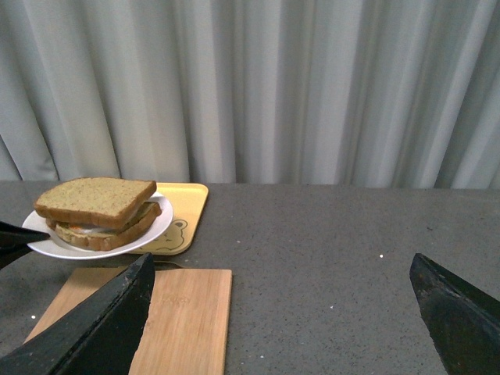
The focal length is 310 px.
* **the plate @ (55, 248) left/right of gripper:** Left
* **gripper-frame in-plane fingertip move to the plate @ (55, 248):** Left by 0.26 m, then down by 0.20 m
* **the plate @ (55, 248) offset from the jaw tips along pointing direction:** 0.24 m
